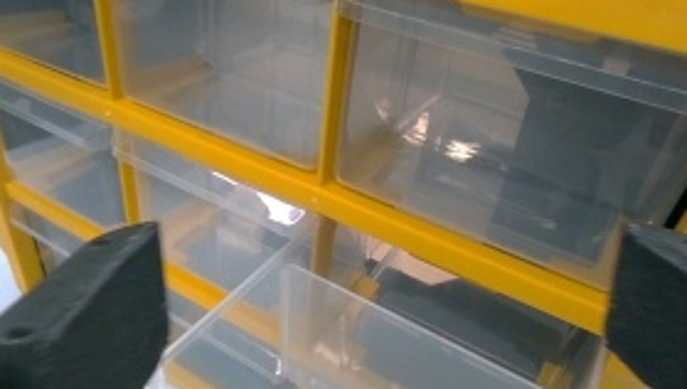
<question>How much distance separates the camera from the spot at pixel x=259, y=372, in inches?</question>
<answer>8.8in</answer>
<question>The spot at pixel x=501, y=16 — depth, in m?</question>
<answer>0.147m</answer>
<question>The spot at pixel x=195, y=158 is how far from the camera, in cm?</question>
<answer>24.4cm</answer>
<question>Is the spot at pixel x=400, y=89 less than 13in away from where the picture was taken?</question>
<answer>Yes</answer>
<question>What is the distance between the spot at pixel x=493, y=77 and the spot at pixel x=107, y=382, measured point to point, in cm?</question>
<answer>13.8cm</answer>
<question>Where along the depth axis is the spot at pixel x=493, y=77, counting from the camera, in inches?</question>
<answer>6.6in</answer>
